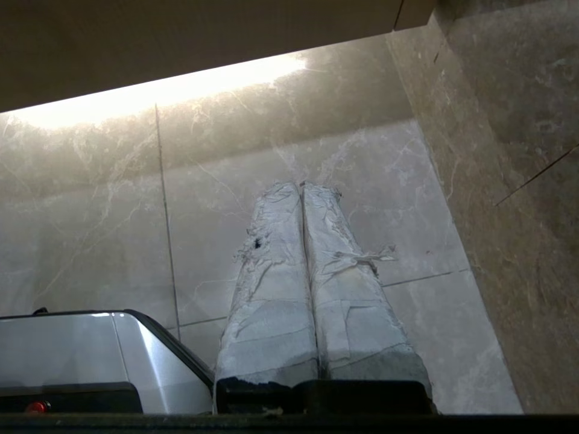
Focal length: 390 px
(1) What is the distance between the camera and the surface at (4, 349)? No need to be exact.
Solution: 50 cm
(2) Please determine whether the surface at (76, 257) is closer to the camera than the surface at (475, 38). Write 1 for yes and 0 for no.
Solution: 0
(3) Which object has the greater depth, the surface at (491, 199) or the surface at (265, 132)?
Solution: The surface at (265, 132)
